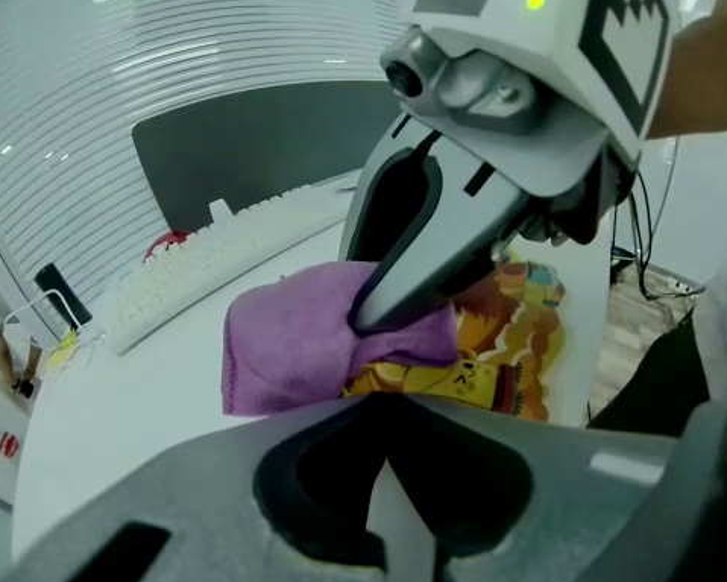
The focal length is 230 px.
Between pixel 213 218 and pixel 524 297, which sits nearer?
pixel 524 297

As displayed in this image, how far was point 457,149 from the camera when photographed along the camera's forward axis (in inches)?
3.67

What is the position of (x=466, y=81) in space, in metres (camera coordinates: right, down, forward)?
(0.044, -0.094, 0.073)

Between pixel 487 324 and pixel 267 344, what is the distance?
137 mm

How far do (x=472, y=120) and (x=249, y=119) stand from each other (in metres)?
0.495

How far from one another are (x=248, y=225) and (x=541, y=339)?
34.7 centimetres

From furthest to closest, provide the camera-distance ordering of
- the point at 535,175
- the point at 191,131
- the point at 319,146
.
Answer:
the point at 319,146, the point at 191,131, the point at 535,175

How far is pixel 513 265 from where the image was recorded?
0.180 meters

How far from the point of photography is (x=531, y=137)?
0.065 metres

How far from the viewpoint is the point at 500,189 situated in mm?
79

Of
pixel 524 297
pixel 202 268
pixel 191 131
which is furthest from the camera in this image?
pixel 191 131

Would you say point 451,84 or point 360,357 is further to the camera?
point 360,357

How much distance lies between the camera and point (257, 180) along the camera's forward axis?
44.7cm

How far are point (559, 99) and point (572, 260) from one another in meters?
0.177

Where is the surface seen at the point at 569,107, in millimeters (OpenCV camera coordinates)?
(76, -70, 51)

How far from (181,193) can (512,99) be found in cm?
52.2

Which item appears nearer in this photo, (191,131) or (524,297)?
(524,297)

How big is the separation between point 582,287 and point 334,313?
0.646 ft

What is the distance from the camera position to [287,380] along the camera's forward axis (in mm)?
117

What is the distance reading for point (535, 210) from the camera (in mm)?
80

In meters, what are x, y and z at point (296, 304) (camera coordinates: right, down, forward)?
(-0.037, 0.008, 0.127)

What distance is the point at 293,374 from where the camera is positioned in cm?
11.9

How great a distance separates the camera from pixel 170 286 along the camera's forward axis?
21.3 centimetres
